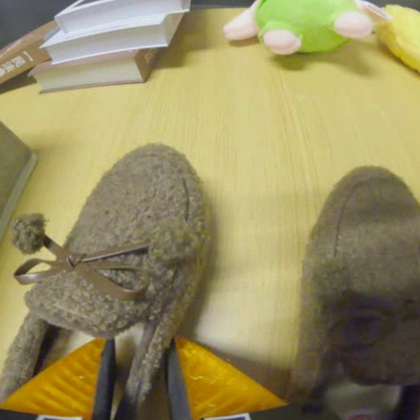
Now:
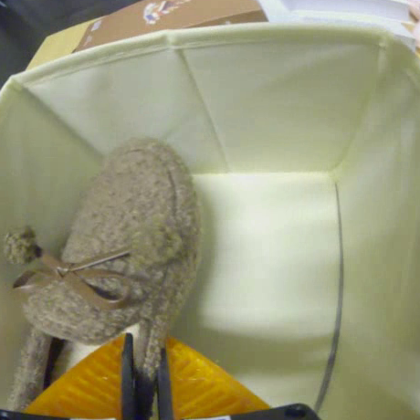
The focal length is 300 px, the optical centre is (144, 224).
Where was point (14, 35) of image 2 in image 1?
out of view
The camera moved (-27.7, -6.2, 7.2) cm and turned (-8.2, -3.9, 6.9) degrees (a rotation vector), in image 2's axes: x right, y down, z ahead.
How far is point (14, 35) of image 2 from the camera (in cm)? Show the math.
Same point in image 1: out of view, so can't triangulate
Estimated depth ≈ 57.0 cm
